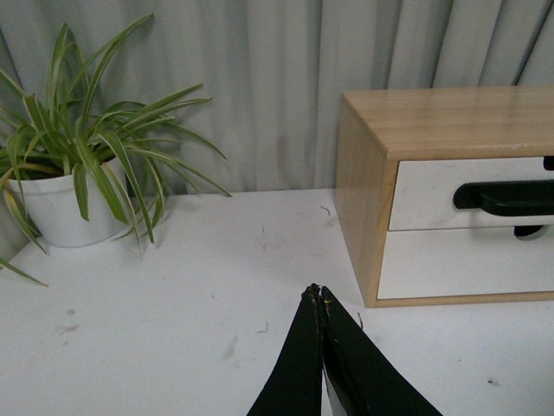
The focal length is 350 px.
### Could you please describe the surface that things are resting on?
They are resting on a flat white surface with a few small dark marks and scuffs.

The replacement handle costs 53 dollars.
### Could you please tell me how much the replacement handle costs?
The replacement handle costs 53 dollars.

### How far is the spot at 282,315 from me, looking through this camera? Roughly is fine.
Approx. 426 millimeters

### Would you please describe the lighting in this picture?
The lighting is soft and rather dim, with the edges of the picture a little darker.

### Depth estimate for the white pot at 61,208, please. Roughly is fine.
Approx. 502 millimeters

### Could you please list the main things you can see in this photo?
I can see a green leafy plant in a white pot, a wooden unit with white drawer fronts and black handles, a grey curtain, and dark gripper fingers at the bottom edge.

